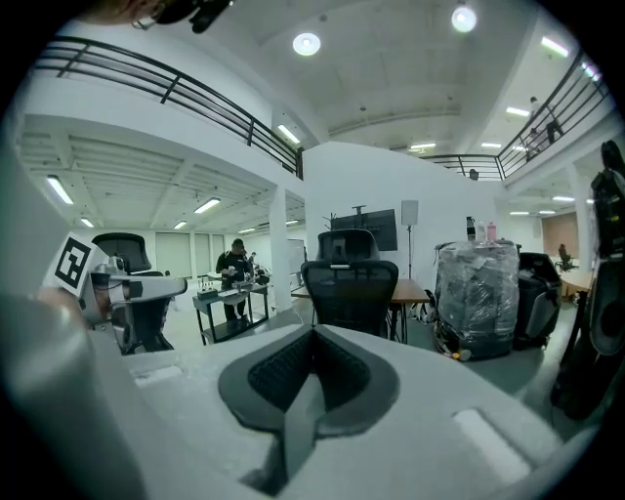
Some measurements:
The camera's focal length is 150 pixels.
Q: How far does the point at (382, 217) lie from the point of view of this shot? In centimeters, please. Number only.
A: 228.7
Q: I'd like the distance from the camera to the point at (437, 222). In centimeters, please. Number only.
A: 206.7
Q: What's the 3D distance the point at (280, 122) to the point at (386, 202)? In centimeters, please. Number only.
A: 491.0
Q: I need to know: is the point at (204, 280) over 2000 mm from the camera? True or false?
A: True
